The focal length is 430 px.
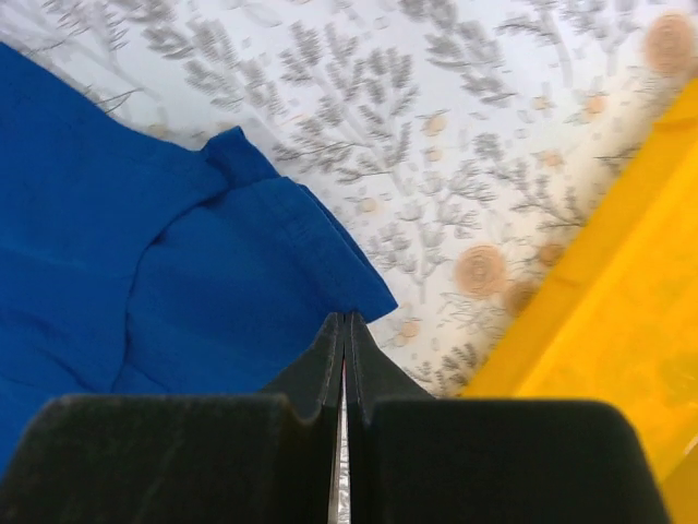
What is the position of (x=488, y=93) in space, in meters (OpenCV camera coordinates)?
(0.091, -0.114, 0.280)

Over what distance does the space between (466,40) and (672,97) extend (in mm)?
161

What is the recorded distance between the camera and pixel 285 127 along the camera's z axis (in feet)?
0.865

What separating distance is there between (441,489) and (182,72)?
273mm

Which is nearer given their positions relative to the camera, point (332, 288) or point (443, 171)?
point (332, 288)

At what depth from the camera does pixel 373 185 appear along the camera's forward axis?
11.05 inches

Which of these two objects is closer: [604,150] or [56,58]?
[56,58]

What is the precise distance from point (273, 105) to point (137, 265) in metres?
0.127

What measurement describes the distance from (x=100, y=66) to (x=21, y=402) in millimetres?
213

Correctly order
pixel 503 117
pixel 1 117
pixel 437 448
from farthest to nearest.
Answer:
1. pixel 503 117
2. pixel 1 117
3. pixel 437 448

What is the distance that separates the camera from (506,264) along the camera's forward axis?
309 millimetres

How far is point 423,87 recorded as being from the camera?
10.73 inches

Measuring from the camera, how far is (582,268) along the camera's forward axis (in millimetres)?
277

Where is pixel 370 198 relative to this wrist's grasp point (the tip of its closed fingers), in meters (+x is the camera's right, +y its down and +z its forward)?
(0.015, -0.064, 0.133)

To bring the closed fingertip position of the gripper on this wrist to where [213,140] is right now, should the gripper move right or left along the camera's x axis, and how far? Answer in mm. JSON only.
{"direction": "left", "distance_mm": 76}

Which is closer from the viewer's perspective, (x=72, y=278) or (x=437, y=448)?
(x=437, y=448)

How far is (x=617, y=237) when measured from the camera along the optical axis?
26.1cm

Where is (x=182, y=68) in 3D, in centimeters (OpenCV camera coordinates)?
(-9.7, -11.5, 24.7)

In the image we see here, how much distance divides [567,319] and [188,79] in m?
0.267

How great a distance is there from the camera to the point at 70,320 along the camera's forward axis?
0.261 metres

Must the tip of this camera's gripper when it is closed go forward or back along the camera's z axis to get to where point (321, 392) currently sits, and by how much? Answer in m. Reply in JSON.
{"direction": "back", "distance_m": 0.070}

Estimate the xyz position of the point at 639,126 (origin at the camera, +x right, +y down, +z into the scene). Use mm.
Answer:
(208, -101, 303)

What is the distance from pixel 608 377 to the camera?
0.343 metres

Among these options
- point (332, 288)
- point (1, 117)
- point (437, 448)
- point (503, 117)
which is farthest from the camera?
point (503, 117)

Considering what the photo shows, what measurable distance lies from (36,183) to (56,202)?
0.014 meters

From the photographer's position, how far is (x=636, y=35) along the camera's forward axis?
28.9 centimetres

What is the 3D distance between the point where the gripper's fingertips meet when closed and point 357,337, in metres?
0.035
